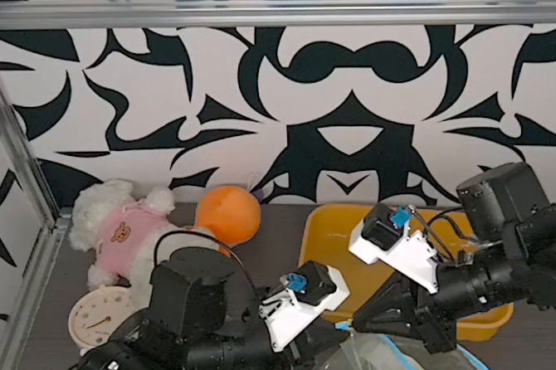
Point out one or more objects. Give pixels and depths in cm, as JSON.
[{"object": "orange plush toy", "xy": [231, 213], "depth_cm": 112.2}]
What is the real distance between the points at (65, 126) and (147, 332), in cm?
71.9
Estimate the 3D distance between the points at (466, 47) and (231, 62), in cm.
38.6
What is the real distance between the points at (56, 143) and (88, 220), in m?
0.174
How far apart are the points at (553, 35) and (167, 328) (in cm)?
81.5
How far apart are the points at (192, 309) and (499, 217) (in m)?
0.275
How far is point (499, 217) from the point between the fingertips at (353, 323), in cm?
19.4
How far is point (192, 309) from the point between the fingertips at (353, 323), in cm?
19.7
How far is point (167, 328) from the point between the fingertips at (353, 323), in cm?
21.1
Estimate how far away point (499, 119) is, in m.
1.137
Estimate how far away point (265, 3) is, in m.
0.952
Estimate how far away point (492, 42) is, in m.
1.014
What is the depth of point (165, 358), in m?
0.540
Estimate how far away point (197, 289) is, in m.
0.519
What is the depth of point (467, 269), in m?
0.583
